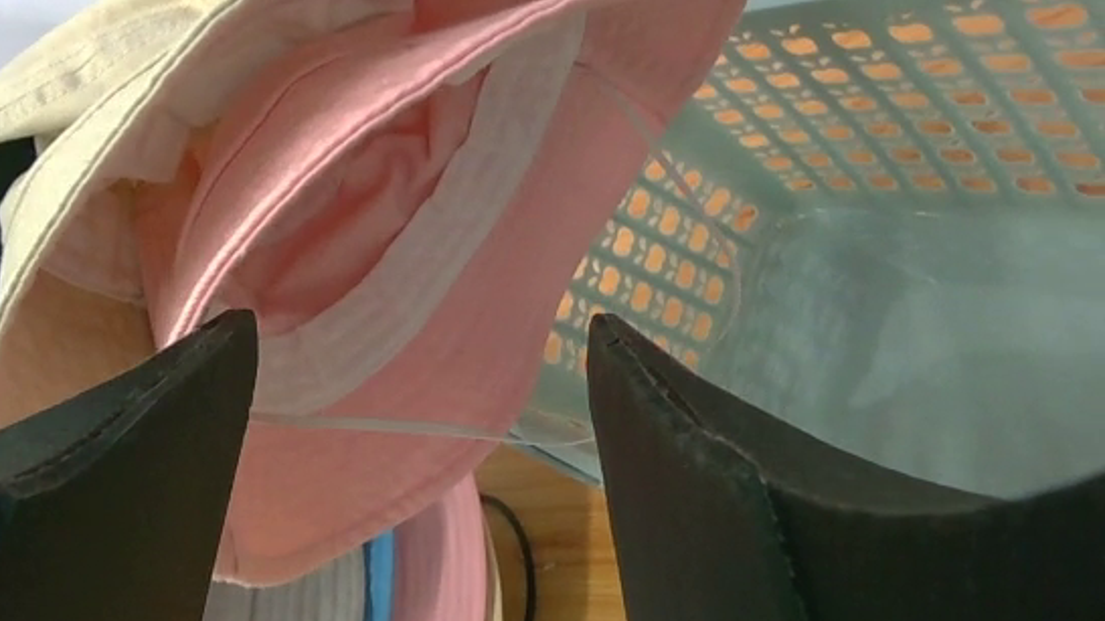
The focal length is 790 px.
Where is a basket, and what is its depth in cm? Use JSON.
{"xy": [889, 144], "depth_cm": 35.4}
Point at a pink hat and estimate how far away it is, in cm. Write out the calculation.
Pixel: (440, 599)
Endpoints: (395, 594), (487, 609)
Size in the image = sqrt((487 - 395)**2 + (609 - 594)**2) = 93 px
True size ~ 4.7 cm
Depth = focal length * true size / size in the image = 790 * 4.7 / 93 = 39.9 cm
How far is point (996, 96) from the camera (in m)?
0.29
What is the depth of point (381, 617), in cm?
36.1
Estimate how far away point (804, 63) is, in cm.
32.4
